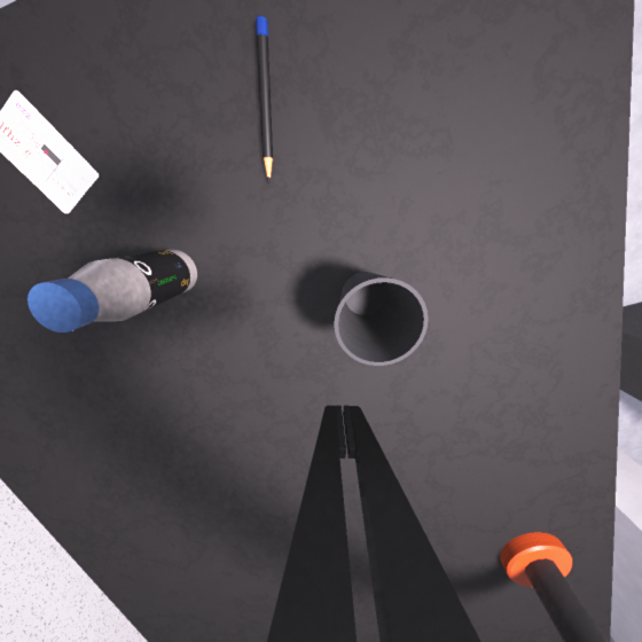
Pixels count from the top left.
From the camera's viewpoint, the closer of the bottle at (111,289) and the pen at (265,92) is the bottle.
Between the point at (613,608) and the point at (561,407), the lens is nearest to the point at (561,407).
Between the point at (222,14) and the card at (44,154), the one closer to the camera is the point at (222,14).
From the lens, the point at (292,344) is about 310 mm away.
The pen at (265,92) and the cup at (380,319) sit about 219 mm from each other.
